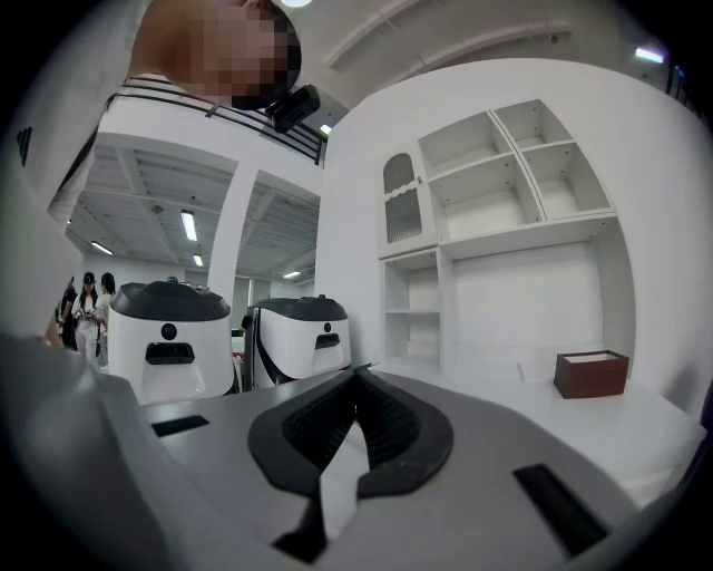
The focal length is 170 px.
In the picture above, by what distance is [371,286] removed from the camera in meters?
1.131

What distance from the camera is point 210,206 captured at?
1.969 metres

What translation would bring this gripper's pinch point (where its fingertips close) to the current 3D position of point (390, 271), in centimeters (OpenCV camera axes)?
(16.7, -13.1, 70.6)

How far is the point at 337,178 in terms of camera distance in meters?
1.617

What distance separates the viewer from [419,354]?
841 mm

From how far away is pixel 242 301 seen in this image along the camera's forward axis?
17.843 feet

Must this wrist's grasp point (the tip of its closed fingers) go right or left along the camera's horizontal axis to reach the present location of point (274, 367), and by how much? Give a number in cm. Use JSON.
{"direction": "left", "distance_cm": 39.2}

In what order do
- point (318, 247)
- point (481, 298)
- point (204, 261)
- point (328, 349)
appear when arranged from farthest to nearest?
point (204, 261)
point (318, 247)
point (328, 349)
point (481, 298)

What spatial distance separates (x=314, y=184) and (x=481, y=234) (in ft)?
6.217

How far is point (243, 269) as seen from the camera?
5.097 metres

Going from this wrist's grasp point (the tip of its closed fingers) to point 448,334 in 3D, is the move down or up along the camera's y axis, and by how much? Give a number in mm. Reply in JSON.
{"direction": "down", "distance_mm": 127}

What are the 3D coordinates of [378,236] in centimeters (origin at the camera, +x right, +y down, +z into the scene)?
(10.1, -24.9, 80.7)

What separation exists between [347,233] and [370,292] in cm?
57.8

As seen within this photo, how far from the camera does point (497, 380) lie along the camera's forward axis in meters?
0.429

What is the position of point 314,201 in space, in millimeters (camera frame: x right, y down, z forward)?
(-528, -1057, 1901)

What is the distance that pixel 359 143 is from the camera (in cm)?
142.0

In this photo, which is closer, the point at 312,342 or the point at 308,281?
the point at 312,342

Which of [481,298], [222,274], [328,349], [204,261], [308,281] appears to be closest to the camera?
[481,298]

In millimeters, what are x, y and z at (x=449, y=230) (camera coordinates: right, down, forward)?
(478, -298, 790)

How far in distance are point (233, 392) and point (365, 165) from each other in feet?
5.892

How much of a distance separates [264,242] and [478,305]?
402.2cm

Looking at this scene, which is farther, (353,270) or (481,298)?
(353,270)

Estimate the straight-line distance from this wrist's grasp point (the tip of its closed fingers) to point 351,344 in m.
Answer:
1.169

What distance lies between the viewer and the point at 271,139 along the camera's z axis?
1.575m

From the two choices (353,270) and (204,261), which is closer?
(353,270)

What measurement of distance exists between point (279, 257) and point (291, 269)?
0.912 metres

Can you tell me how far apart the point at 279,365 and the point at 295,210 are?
2.398m
